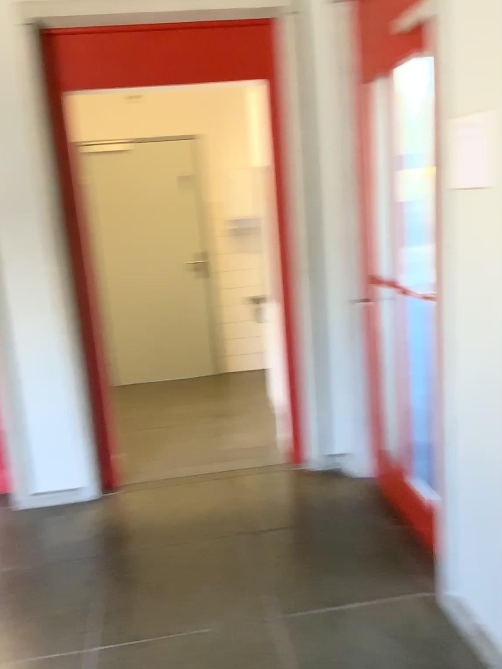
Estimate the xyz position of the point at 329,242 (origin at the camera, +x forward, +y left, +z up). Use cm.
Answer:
(369, -41, 48)

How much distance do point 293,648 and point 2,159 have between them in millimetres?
2589

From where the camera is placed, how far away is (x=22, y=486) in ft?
12.4

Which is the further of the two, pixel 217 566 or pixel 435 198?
pixel 217 566

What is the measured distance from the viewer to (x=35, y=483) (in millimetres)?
3768

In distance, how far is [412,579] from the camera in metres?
2.73

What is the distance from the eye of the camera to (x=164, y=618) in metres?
2.62

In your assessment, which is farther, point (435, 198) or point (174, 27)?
point (174, 27)

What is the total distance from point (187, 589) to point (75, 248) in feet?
5.86

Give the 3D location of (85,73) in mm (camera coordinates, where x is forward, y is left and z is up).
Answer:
(3525, 818, 1287)

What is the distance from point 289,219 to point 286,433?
48.8 inches

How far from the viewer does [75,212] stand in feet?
11.7

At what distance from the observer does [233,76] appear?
3.60m

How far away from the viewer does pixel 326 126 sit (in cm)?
359

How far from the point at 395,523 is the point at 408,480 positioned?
0.72 feet

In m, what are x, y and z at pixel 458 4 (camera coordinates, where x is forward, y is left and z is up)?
(2.07, -0.61, 0.97)

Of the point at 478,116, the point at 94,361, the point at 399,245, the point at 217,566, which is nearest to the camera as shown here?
the point at 478,116

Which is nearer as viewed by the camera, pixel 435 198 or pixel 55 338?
pixel 435 198

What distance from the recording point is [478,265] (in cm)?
214

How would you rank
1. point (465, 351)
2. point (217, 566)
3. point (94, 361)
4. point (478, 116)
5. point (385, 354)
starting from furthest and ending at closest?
point (94, 361) > point (385, 354) > point (217, 566) > point (465, 351) > point (478, 116)

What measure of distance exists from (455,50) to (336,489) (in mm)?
2287

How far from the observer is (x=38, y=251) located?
355cm

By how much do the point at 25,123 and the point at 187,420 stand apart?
2336 millimetres
